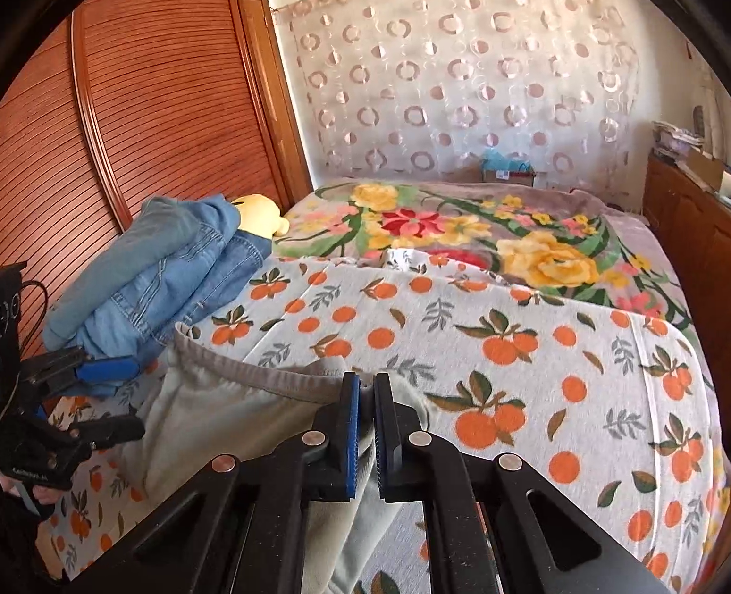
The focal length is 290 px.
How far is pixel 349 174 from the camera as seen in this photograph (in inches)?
81.27

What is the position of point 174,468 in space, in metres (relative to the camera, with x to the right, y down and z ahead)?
(-0.115, 0.101, 0.127)

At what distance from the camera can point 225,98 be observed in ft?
2.667

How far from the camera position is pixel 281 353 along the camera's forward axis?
0.769 feet

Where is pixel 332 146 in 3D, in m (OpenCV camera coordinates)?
(-0.237, -1.108, 1.967)

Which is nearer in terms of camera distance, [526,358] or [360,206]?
[526,358]

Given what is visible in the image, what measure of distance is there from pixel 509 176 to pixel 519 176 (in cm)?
5.7

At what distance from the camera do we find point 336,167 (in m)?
2.073

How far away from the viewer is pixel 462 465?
0.220 feet

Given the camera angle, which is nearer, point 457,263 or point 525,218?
point 457,263

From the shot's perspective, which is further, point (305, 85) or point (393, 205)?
point (305, 85)

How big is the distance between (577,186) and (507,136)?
533 mm

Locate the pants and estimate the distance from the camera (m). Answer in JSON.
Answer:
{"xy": [216, 406], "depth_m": 0.172}

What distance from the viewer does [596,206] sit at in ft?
2.846

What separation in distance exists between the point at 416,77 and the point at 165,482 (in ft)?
6.546

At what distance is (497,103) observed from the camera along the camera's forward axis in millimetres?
1342

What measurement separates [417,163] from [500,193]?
931 millimetres

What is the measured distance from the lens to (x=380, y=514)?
0.120 m
